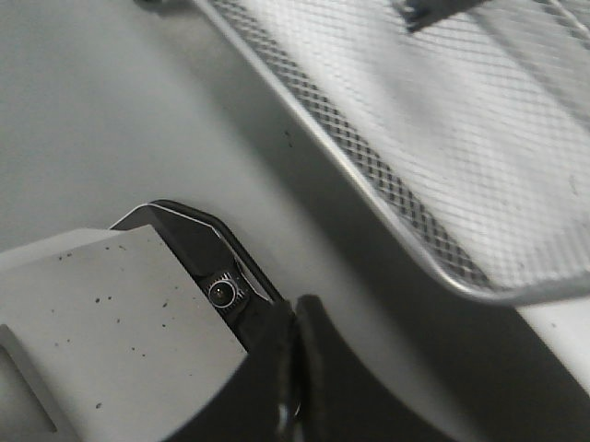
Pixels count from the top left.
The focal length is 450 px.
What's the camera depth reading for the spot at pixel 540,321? 23.7 cm.
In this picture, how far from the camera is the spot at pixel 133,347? 58.4 cm.
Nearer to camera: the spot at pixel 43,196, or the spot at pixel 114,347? The spot at pixel 114,347.
